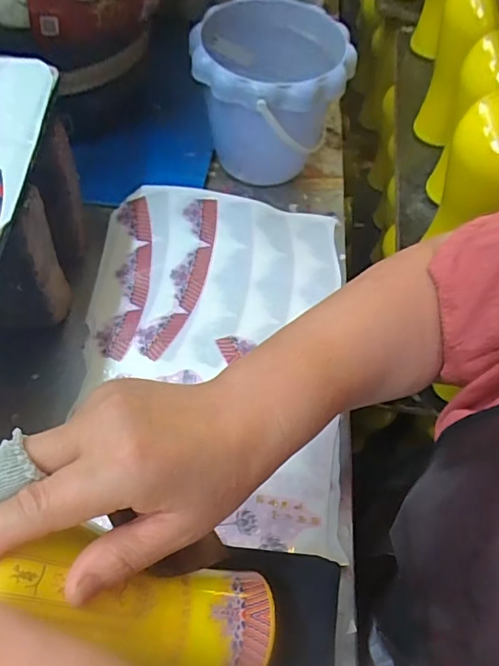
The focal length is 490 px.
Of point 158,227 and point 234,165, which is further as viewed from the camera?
point 234,165

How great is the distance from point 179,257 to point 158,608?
1.295 feet

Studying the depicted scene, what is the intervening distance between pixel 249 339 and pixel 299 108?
21.9 centimetres

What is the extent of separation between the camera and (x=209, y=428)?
226mm

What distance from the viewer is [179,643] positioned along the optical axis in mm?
208

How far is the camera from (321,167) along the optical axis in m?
0.678

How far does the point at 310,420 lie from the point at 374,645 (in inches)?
7.69

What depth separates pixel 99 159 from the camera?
0.621 meters

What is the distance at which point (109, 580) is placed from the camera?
0.186 metres

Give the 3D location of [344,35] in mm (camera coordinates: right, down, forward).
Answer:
(91, -268, 612)

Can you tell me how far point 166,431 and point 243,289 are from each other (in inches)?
13.20

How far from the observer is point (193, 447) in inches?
8.25

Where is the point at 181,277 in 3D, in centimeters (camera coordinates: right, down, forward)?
(-7.0, -4.2, 54.0)

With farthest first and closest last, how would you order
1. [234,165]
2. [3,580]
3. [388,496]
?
[234,165], [388,496], [3,580]

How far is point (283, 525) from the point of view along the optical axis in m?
0.370

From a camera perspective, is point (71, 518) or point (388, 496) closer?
point (71, 518)

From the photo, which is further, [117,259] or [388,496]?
[117,259]

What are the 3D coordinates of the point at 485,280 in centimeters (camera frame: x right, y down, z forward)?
(13.4, -2.1, 30.8)

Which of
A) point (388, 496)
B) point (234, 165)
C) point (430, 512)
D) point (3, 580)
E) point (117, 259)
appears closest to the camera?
point (3, 580)

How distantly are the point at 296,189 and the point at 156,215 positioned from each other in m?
0.168

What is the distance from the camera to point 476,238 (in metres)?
0.329

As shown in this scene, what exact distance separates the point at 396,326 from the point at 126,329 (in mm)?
268

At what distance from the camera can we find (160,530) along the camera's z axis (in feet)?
0.650
